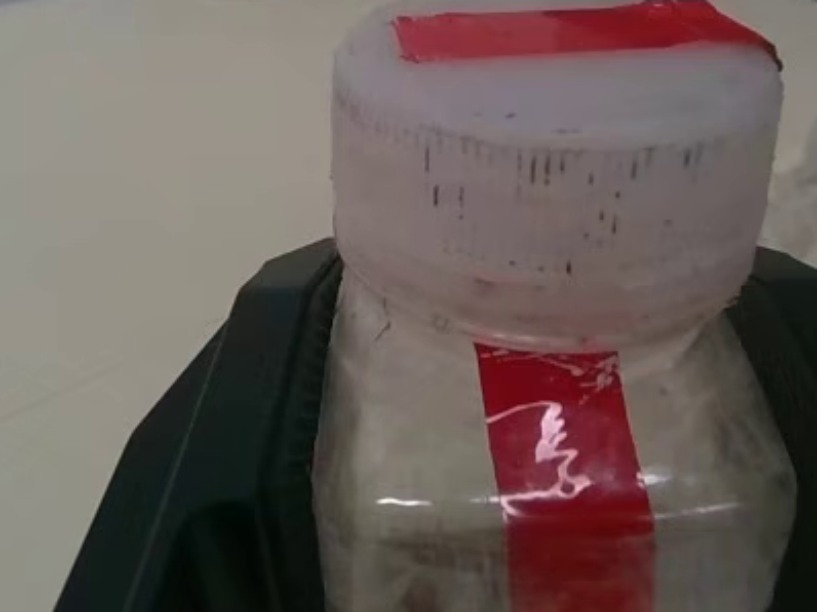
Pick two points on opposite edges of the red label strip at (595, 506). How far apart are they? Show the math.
True size ≈ 1.1 cm
Edge pixels: (506, 517), (647, 501)
Apparent size = √((647 - 506)² + (517 - 501)²) = 142 px
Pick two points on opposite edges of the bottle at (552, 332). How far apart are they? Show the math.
True size ≈ 3.6 cm
Edge pixels: (333, 332), (731, 332)
Apparent size = 731 - 333 = 398 px
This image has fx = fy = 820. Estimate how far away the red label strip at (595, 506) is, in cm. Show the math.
Depth = focal length · true size / apparent size = 820 · 1.1 / 142 = 6.4 cm
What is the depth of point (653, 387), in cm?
6.7
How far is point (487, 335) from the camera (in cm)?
6.6
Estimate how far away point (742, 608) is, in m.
0.067
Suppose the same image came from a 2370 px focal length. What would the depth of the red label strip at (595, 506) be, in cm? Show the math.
Depth = focal length · true size / apparent size = 2370 · 1.1 / 142 = 18.4 cm
